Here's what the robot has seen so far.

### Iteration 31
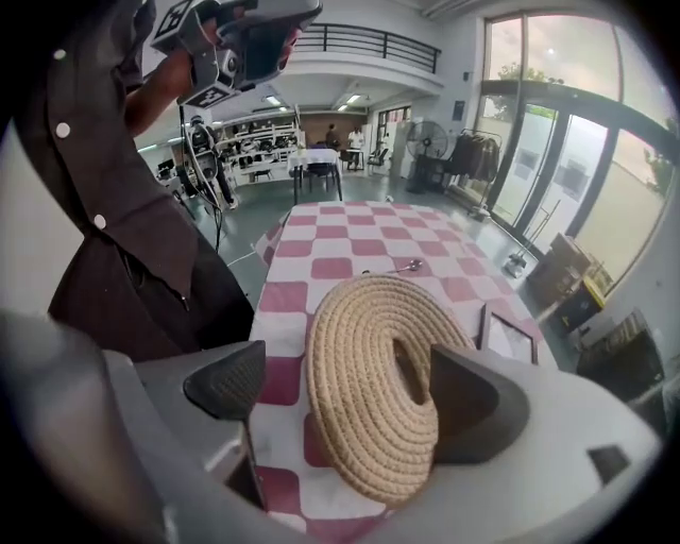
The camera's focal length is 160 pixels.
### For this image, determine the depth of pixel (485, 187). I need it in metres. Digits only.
2.34

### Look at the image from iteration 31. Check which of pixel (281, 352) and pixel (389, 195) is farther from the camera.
pixel (389, 195)

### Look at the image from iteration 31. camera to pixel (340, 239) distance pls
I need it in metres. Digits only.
0.39


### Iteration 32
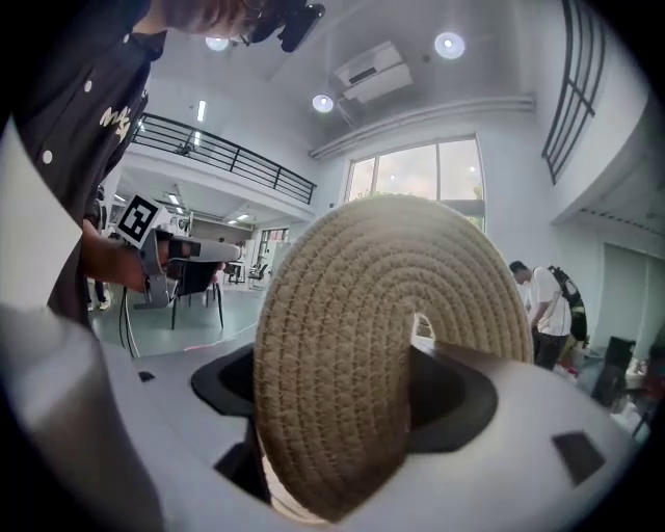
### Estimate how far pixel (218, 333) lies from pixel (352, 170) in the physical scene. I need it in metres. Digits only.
5.23

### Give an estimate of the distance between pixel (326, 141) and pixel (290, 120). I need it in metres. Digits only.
1.54

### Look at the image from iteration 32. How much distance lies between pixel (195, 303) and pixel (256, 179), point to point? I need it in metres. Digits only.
3.46

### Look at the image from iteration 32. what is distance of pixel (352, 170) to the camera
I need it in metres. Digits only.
4.56

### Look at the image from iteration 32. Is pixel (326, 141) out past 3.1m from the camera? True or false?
True

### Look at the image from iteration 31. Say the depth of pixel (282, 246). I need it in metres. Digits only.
0.36

